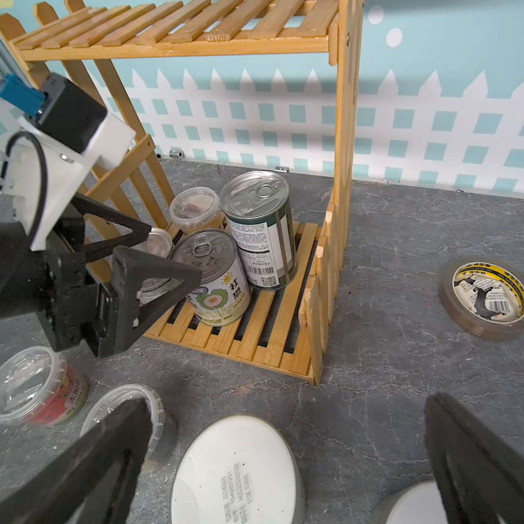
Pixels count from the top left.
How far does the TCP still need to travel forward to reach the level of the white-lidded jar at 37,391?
5.4 in
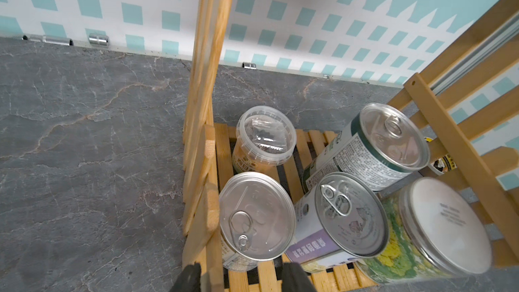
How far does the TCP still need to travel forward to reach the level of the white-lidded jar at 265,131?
6.9 in
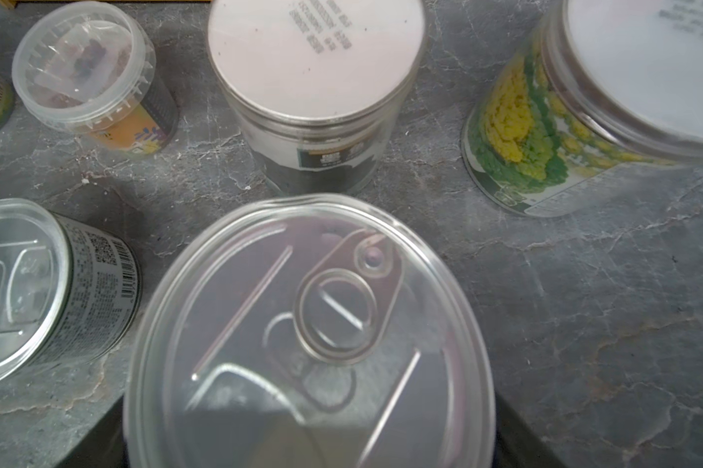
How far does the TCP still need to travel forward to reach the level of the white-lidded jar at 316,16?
3.3 in
